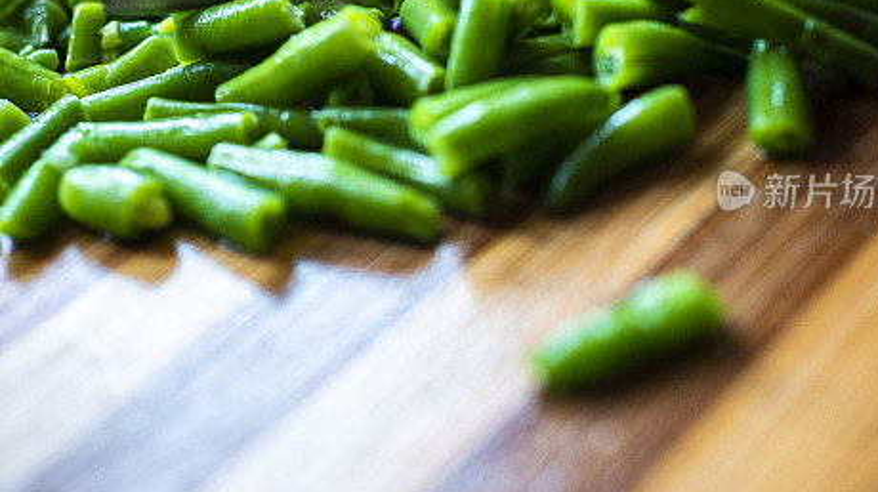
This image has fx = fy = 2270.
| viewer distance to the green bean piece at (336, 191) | 30 cm |
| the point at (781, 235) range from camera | 29 cm |
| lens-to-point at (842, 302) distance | 28 cm |
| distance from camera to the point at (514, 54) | 32 cm |
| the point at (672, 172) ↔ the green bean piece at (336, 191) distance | 4 cm |
